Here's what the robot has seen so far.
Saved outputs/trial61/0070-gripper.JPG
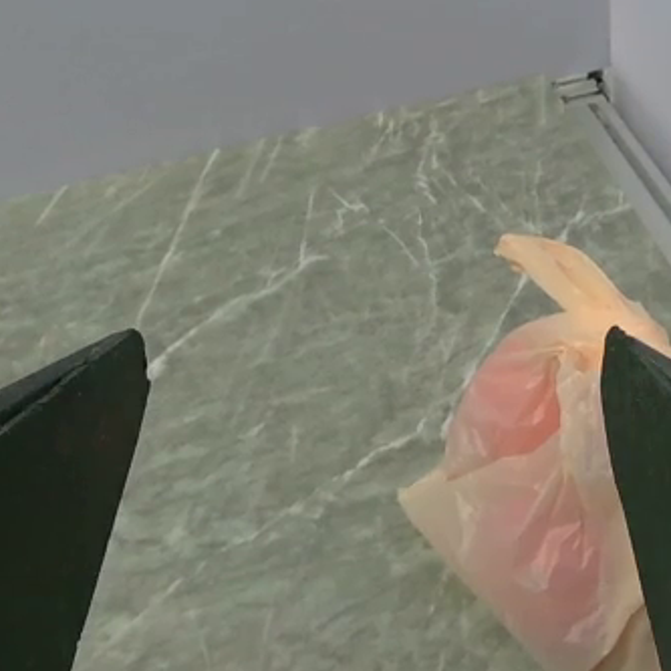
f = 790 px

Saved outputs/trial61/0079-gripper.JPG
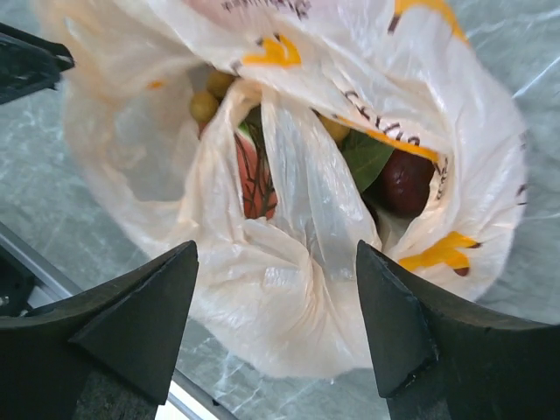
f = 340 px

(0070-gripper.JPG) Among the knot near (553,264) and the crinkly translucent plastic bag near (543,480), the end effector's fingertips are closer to the crinkly translucent plastic bag.
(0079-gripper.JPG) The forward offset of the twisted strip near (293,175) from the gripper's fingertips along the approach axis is 6 cm.
